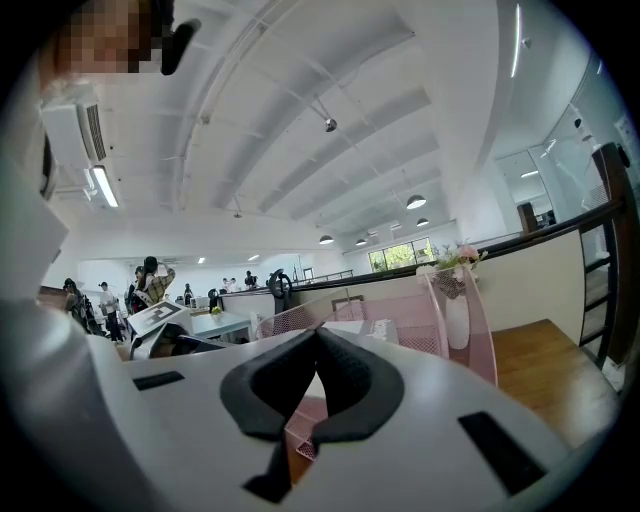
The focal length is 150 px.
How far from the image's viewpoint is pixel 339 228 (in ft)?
19.356

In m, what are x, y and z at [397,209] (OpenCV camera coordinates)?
(3.016, -1.704, 5.300)

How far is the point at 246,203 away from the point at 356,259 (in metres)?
4.268

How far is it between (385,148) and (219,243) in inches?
205.37

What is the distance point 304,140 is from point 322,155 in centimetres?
63.7

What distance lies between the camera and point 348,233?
5.960 metres

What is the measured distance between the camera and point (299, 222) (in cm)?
554.4

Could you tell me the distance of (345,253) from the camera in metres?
5.688

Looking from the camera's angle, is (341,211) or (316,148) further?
(341,211)

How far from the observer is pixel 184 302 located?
11.211 feet

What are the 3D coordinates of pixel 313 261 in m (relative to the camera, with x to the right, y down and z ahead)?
(-0.192, 0.273, 5.339)

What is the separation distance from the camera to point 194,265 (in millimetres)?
4278

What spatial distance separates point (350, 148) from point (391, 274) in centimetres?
334.5

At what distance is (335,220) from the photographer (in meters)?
5.519

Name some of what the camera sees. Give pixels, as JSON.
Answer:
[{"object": "pale notebook", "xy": [361, 328]}, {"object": "organizer", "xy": [471, 320]}]

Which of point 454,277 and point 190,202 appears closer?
point 454,277

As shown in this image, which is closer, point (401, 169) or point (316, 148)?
point (316, 148)

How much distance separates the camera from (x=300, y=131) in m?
2.381
